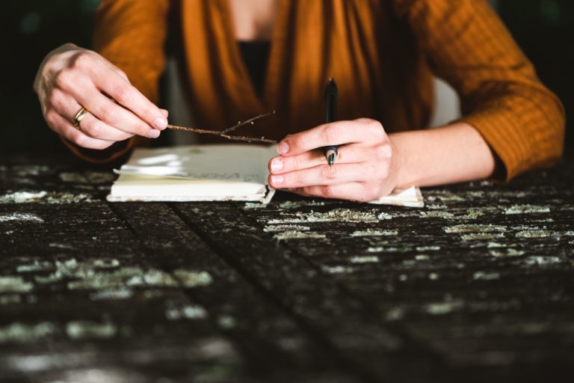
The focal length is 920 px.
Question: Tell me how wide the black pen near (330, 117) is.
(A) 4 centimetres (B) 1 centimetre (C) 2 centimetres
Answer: (B) 1 centimetre

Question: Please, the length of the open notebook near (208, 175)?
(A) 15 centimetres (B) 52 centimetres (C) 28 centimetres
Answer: (C) 28 centimetres

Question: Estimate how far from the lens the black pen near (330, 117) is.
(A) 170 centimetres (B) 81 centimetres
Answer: (B) 81 centimetres

